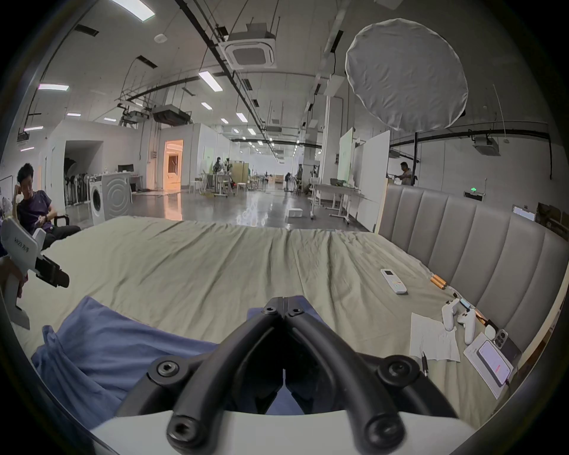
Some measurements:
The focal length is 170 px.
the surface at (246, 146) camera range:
6.88m
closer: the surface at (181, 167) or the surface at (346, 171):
the surface at (346, 171)
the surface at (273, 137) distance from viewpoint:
7.18m
